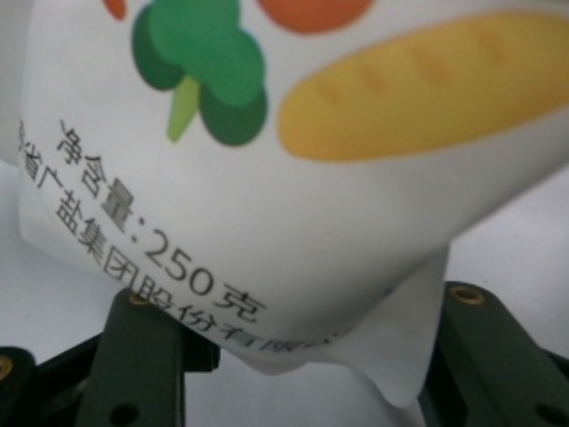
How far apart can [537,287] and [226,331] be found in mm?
98

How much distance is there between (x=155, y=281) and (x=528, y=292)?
0.106 metres

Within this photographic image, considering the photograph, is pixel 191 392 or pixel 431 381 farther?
pixel 191 392

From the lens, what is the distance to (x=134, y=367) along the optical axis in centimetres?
5.7

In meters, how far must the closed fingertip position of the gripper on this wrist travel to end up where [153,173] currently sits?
0.062

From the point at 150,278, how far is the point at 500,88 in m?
0.053

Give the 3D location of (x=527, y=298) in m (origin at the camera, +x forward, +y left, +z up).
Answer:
(0.115, -0.068, -0.024)

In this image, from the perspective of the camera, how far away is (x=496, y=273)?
122 millimetres

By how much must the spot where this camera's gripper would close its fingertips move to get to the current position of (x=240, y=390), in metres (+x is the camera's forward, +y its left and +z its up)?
(0.005, 0.013, -0.048)

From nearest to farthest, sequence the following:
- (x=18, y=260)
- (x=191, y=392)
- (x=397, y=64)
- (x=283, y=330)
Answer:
1. (x=397, y=64)
2. (x=283, y=330)
3. (x=191, y=392)
4. (x=18, y=260)

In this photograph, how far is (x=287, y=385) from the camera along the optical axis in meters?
0.115

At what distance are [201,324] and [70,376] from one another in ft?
0.086

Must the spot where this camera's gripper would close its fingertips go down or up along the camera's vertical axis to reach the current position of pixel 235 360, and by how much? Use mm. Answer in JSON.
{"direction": "down", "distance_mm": 41}

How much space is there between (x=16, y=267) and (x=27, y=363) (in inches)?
6.07

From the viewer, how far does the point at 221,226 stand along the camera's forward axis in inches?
2.07

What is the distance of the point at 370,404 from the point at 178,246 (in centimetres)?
7.9

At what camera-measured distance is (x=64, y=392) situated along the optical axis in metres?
0.064

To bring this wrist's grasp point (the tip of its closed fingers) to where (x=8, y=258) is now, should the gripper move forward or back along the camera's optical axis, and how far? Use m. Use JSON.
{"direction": "forward", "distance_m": 0.075}

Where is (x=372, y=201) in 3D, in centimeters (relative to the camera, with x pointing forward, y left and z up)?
(4.4, -1.0, 0.1)

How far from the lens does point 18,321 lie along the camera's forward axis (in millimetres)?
158

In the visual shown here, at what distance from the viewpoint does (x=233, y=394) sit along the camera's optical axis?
0.117 m

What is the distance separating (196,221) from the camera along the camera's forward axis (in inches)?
2.11

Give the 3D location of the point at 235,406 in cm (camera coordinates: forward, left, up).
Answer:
(11.5, 1.5, -5.8)

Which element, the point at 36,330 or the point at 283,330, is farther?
the point at 36,330

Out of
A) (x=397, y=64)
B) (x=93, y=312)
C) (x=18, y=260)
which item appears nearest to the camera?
(x=397, y=64)

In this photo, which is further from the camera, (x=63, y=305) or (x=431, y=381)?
(x=63, y=305)

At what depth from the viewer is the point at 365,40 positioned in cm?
3.9
